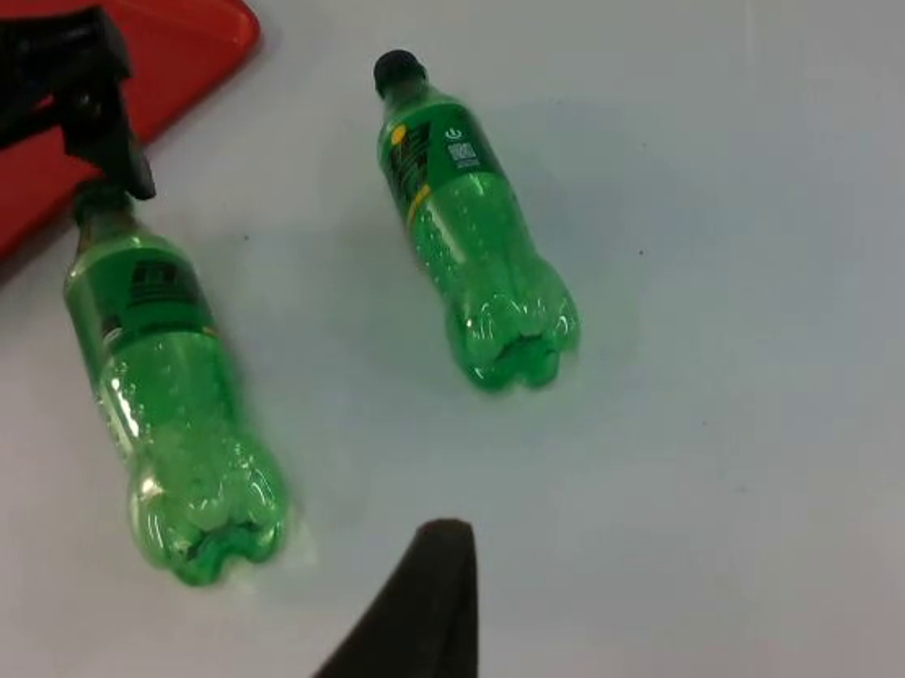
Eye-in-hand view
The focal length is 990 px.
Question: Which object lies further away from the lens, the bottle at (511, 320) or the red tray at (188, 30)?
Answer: The red tray.

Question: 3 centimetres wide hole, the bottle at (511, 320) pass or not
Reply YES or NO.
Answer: NO.

